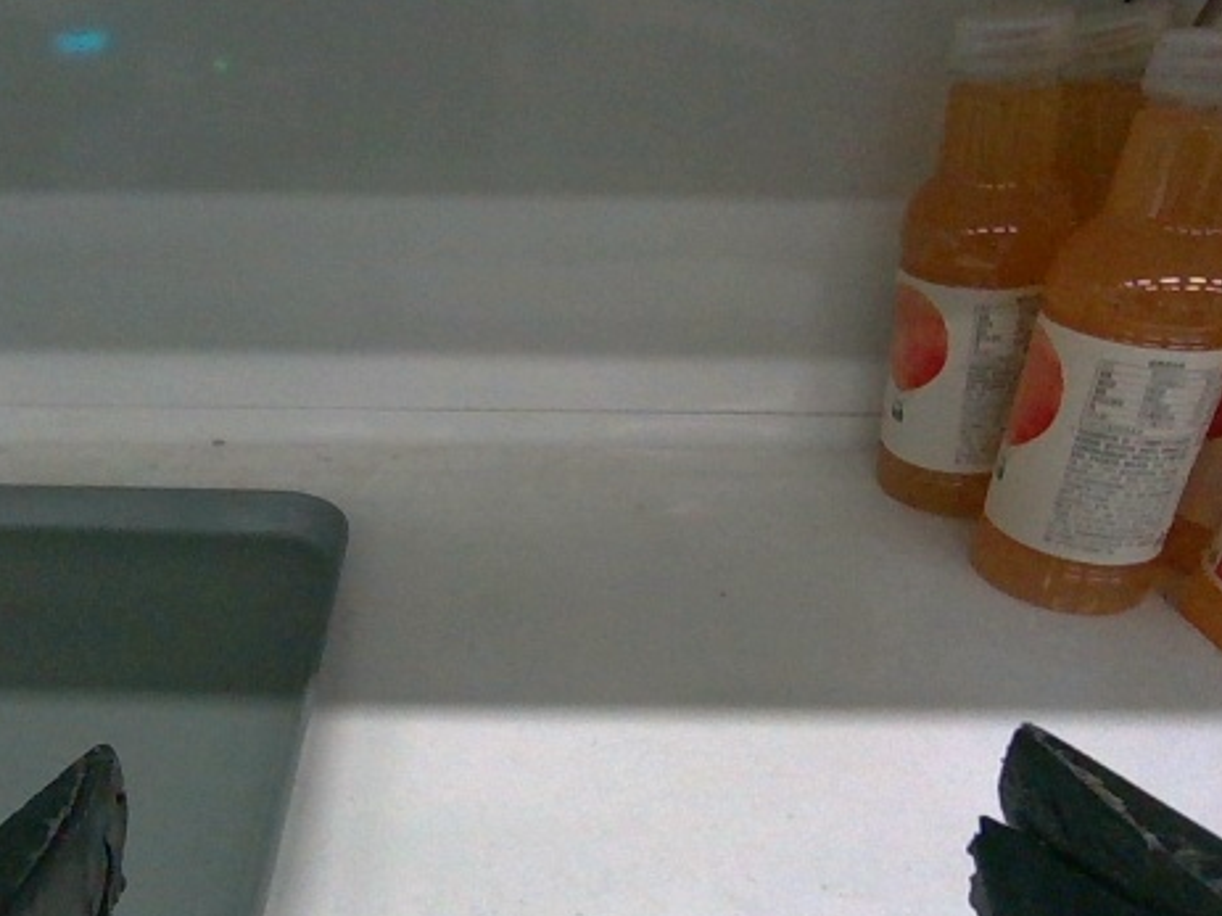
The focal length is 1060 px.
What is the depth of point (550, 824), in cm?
30.5
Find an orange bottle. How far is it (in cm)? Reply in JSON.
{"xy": [985, 223], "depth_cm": 40.4}
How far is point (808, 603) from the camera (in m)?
0.408
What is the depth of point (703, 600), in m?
0.411
